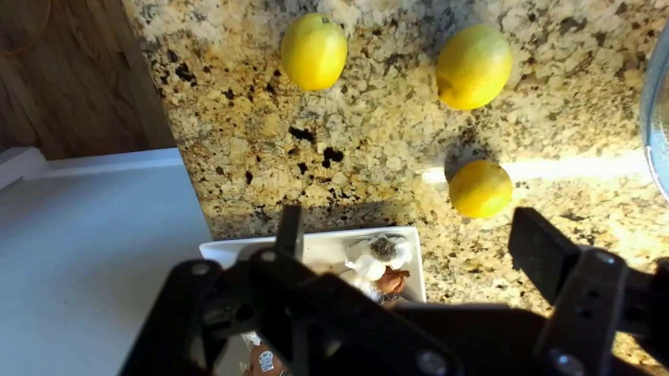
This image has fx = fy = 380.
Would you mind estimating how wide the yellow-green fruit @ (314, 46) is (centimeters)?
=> 5.7 cm
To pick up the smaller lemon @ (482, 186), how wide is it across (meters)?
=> 0.060 m
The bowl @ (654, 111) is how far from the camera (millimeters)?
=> 265 mm
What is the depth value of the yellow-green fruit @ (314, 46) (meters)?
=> 0.316 m
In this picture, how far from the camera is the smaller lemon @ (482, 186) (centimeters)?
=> 36.9 cm
